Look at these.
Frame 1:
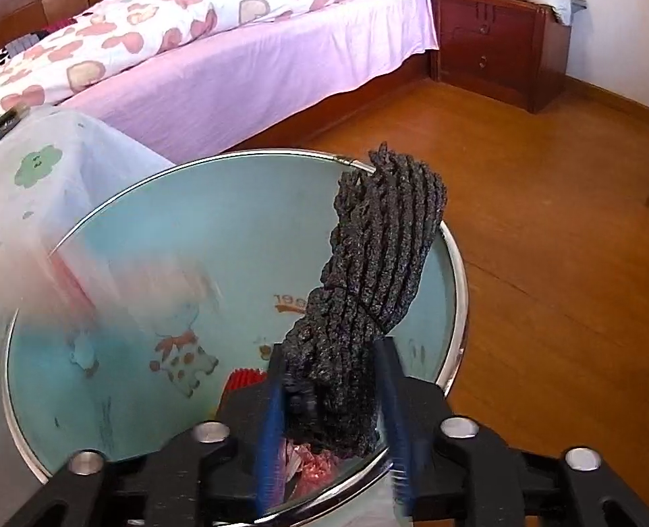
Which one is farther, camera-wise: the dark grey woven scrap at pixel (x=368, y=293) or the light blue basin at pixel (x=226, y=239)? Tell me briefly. Probably the light blue basin.
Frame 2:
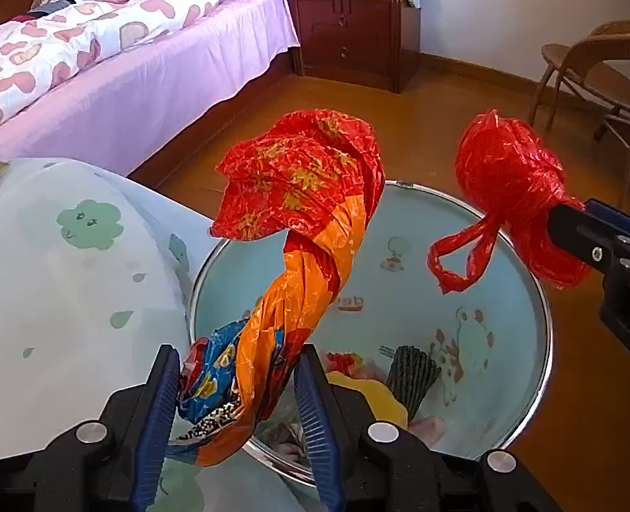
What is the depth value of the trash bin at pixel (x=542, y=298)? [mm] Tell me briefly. 224 millimeters, roughly.
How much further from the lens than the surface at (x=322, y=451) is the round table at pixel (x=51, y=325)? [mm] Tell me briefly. Approximately 116 millimeters.
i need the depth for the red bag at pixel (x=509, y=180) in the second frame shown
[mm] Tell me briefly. Approximately 159 millimeters.
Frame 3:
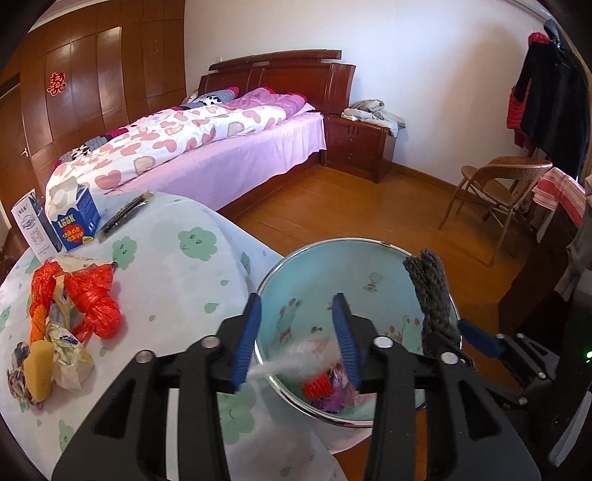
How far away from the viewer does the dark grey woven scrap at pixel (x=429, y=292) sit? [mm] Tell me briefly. About 184 millimeters from the camera.
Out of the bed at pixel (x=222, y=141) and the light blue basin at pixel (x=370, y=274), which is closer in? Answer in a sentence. The light blue basin is in front.
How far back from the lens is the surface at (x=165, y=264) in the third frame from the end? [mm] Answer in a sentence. That's 274 millimeters.
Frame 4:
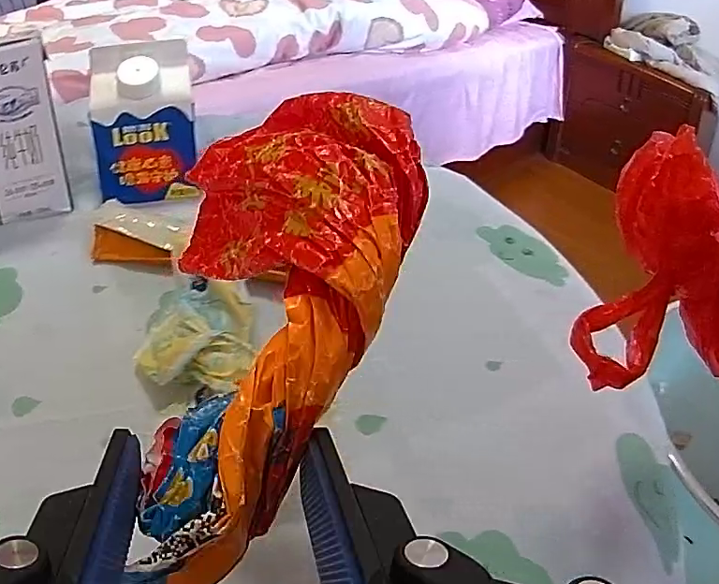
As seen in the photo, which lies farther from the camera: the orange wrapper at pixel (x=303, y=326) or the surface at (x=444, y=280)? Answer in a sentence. The surface at (x=444, y=280) is farther.
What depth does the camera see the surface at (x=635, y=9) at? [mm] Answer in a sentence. That's 1811 millimeters.
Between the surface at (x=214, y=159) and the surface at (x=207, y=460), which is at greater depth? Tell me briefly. Farther: the surface at (x=214, y=159)
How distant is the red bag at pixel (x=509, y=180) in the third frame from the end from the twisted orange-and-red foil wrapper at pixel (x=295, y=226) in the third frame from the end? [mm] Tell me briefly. Roughly 104 millimeters.
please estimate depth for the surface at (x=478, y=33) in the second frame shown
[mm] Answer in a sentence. The depth is 1699 millimeters.
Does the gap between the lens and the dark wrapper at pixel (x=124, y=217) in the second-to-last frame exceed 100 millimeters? yep
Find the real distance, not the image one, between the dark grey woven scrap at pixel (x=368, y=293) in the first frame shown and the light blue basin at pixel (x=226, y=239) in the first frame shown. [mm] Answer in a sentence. They're about 178 millimeters apart.
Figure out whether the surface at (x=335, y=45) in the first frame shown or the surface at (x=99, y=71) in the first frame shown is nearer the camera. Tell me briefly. The surface at (x=99, y=71) in the first frame shown.
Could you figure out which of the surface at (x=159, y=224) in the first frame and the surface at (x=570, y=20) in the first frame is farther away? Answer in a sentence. The surface at (x=570, y=20) in the first frame, it's more distant.
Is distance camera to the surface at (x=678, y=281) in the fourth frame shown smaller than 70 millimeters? nope
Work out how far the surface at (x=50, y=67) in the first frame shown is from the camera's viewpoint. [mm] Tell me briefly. Maybe 825 millimeters.
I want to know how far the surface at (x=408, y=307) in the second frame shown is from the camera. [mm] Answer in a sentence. It's about 362 millimeters away.
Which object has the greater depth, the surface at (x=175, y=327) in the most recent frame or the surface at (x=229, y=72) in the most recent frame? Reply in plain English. The surface at (x=229, y=72) in the most recent frame, I'd say.
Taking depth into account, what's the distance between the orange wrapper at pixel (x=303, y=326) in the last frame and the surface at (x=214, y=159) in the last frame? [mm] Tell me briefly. Best guess: 55 millimeters.
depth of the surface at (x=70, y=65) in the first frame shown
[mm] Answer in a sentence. Its depth is about 847 millimeters.
